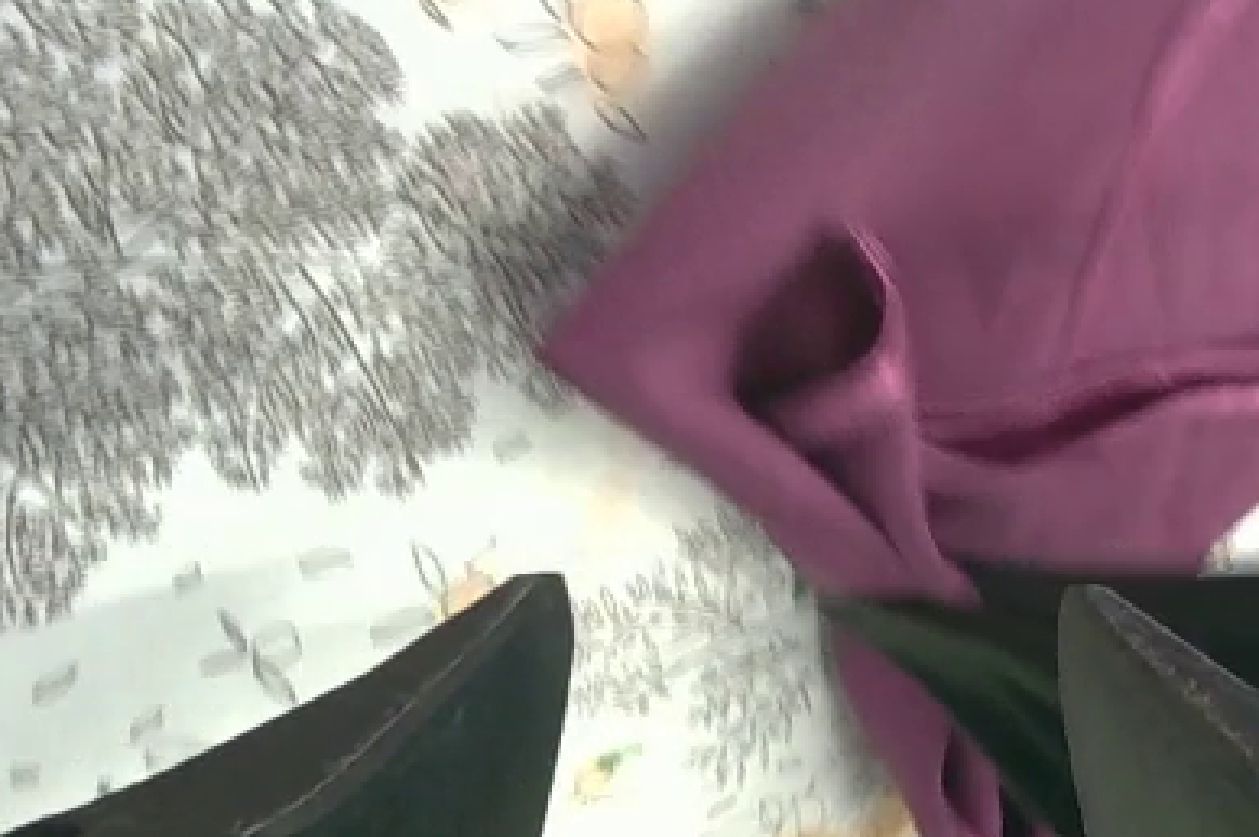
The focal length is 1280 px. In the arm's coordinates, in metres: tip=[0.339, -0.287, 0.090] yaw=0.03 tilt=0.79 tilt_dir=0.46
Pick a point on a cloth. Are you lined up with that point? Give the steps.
Cloth: pixel (1036, 267)
Where the gripper would land if it went straight down: (494, 380)
Offset right in the image ≈ 0.121 m
Offset up in the image ≈ -0.016 m (measured parallel to the ground, though from here the point appears above the landing spot)
Image right, in the arm's axes = (cos(yaw), sin(yaw)) = (cos(0.03), sin(0.03)) = (1.000, 0.030)
Image up, in the arm's axes = (-sin(yaw), cos(yaw)) = (-0.030, 1.000)
Move = offset right × image right + offset up × image up = 0.121 × (1.000, 0.030) + (-0.016) × (-0.030, 1.000) = (0.121, -0.012) m
New position = tip + move = (0.339, -0.287) + (0.121, -0.012) = (0.460, -0.299) m
Distance to move = √(0.121² + (-0.012)²) = 0.122 m
Lined up (within 0.02 m)? 0.122 ≥ 0.02, so no
